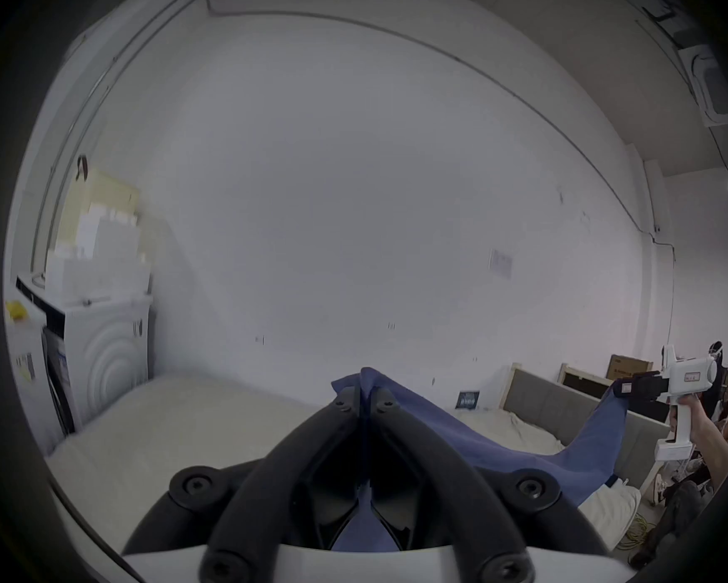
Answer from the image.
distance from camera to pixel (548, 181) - 1512mm
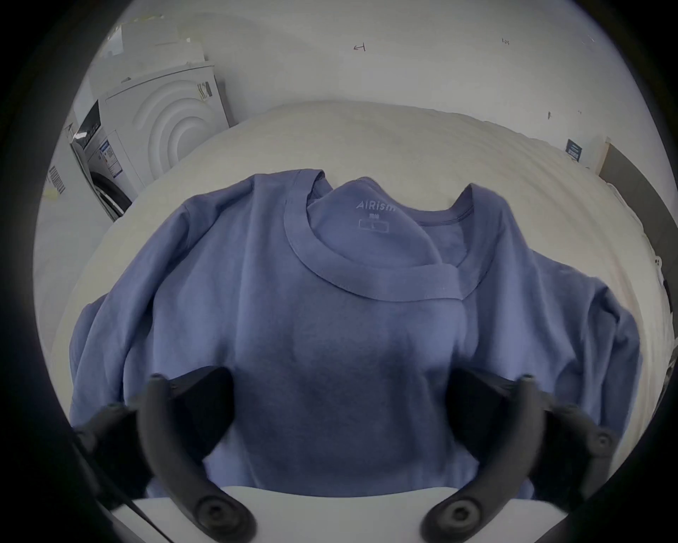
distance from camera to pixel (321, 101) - 612mm
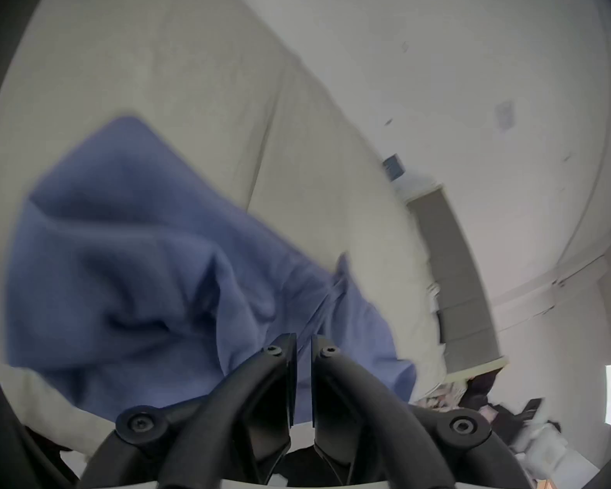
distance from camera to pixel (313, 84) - 651mm
